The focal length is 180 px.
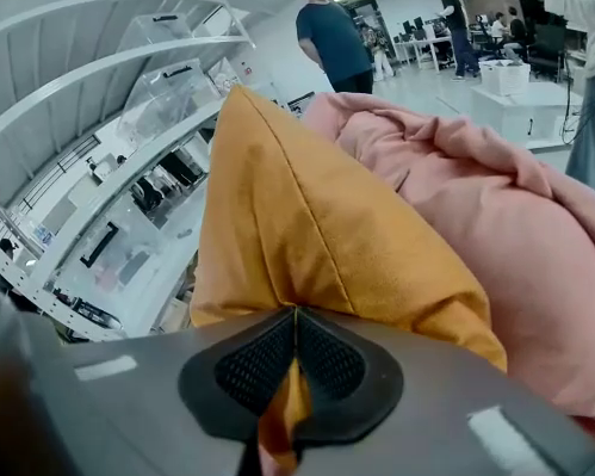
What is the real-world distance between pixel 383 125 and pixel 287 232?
0.535 ft

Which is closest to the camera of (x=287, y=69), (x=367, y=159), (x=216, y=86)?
(x=367, y=159)

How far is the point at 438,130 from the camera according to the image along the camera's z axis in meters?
0.11

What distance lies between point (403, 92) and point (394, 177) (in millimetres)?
3579

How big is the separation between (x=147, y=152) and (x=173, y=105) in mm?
337

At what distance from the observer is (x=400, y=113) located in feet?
0.48

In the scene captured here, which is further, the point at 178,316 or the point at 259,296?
the point at 178,316

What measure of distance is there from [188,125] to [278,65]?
4.53 metres

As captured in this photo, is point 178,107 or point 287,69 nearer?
point 178,107

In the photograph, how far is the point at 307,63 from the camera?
10.115 feet

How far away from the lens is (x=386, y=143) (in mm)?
150

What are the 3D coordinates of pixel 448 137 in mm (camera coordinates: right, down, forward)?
(121, -76, 104)

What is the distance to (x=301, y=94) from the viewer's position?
12.490ft

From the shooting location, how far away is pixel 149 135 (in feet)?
2.23

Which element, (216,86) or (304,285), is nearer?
(304,285)

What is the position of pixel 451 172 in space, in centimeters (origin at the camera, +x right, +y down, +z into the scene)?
(11.3, -4.5, 10.2)

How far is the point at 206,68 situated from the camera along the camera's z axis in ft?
3.56

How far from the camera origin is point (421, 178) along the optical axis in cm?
11.3

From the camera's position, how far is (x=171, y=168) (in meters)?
3.20

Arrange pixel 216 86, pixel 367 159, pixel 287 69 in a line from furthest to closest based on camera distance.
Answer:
pixel 287 69 > pixel 216 86 > pixel 367 159

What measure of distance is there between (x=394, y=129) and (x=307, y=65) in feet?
16.10

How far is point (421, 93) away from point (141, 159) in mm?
3490

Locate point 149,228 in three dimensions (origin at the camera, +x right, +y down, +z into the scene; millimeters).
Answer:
(-578, -24, 589)
